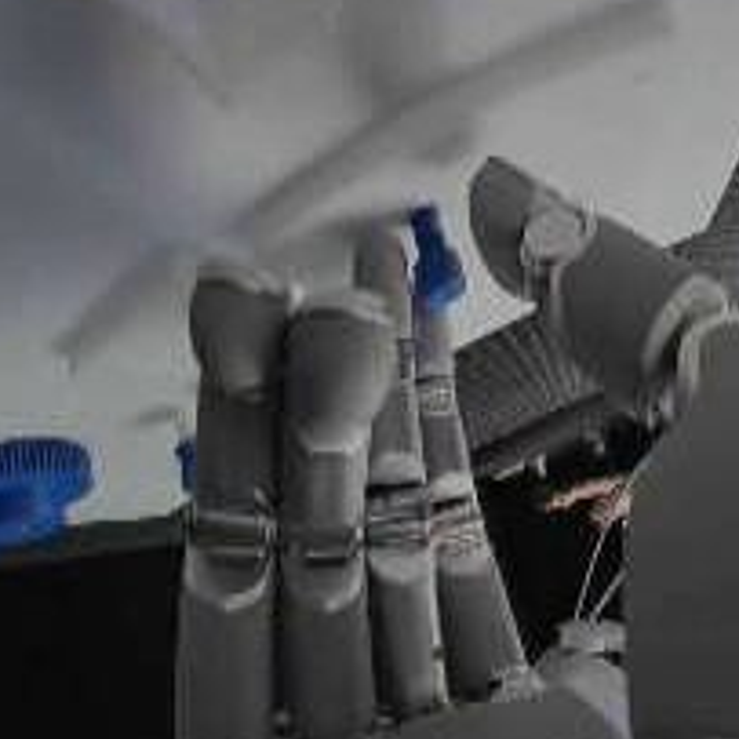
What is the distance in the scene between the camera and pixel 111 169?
0.090m

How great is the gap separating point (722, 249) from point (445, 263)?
0.241m

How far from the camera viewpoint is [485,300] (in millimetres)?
208

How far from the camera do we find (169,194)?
0.332ft

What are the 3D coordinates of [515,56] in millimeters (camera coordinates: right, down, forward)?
(27, -52, 91)

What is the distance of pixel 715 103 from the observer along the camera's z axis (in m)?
0.116

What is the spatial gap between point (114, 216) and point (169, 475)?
0.196 meters

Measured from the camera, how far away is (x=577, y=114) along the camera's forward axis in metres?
0.111

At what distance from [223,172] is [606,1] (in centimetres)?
8.2

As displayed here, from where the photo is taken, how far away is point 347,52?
83 millimetres

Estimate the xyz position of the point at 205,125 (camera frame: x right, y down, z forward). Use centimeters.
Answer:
(-3.2, -3.6, 9.0)

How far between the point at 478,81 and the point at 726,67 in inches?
2.99

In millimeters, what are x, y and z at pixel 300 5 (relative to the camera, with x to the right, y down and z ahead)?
(-14, -46, 73)

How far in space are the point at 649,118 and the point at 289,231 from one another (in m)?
0.102

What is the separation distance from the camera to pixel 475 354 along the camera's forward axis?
0.936 ft

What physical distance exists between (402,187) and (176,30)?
6.5 cm

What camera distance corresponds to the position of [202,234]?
11.5cm

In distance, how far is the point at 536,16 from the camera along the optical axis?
83mm
